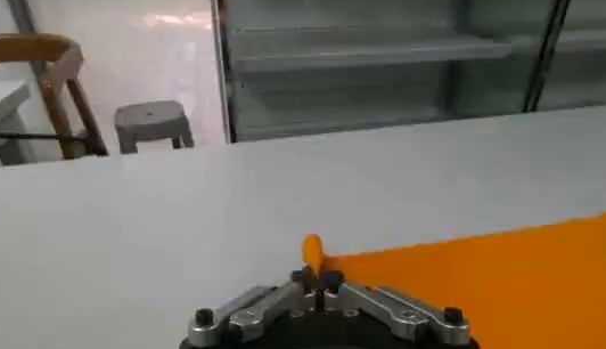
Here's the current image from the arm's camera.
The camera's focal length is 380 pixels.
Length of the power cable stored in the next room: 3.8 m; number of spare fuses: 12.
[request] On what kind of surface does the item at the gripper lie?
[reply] It lies on a plain, pale tabletop.
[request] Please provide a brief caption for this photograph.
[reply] Gripper pinching a flat orange material
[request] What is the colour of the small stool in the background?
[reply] Grey
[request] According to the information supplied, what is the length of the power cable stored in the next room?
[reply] The power cable stored in the next room is stated to be 3.8 m long.
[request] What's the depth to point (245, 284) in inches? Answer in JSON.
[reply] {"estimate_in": 9.1}
